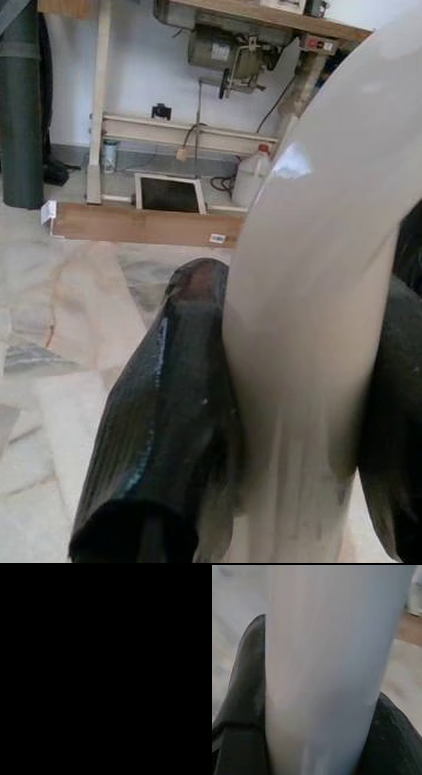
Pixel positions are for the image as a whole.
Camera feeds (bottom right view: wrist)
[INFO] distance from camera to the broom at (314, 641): 6 centimeters
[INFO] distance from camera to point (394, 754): 7 centimeters
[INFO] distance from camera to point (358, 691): 6 centimeters
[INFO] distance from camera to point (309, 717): 6 centimeters
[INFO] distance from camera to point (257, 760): 6 centimeters
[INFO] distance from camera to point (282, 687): 6 centimeters
